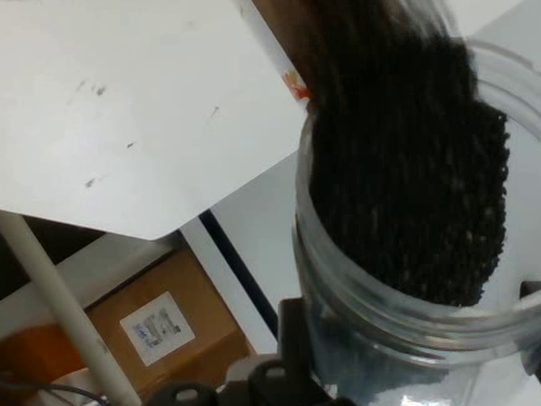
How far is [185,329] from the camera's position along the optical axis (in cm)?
134.4

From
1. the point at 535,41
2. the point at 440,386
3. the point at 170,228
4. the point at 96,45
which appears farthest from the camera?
the point at 535,41

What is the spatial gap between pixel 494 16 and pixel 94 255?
28.17 inches

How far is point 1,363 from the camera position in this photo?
48.55 inches

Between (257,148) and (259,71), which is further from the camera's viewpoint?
(257,148)

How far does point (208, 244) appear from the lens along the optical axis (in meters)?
1.180

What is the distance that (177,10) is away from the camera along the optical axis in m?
0.382

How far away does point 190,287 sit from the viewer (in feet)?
4.417

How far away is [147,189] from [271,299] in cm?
39.7

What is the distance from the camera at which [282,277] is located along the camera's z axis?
972 millimetres

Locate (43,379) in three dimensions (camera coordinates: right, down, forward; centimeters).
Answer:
(-36.4, 28.4, 122.3)

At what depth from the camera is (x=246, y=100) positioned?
562mm

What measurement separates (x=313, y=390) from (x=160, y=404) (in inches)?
1.08

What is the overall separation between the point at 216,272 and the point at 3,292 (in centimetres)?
41.6

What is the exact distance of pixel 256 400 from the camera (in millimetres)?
141

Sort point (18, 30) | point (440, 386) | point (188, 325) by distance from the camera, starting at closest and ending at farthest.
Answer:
point (440, 386) → point (18, 30) → point (188, 325)

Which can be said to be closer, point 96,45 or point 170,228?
point 96,45

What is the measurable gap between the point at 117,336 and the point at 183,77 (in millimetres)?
993

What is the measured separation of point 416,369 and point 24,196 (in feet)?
1.229

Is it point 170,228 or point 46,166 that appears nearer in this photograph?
point 46,166

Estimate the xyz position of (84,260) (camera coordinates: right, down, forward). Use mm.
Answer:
(-294, 92, 1204)

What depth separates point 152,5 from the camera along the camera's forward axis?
36.5 cm

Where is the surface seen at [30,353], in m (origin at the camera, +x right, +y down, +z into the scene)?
(-0.384, 0.242, 1.226)
